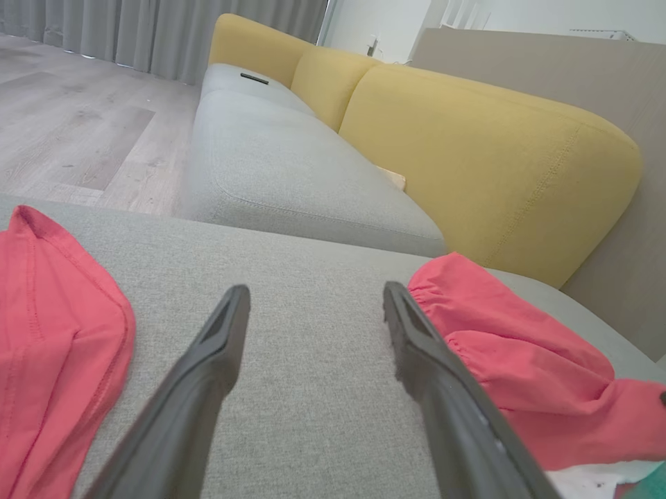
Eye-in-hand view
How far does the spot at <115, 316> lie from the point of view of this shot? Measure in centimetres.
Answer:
20.1cm
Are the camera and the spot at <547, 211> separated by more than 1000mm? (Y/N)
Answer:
N
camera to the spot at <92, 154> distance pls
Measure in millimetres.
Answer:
1273mm
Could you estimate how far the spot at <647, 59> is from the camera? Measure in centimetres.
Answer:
82.7cm
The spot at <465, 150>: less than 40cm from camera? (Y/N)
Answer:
N
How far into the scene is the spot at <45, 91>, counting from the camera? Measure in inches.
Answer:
67.5in
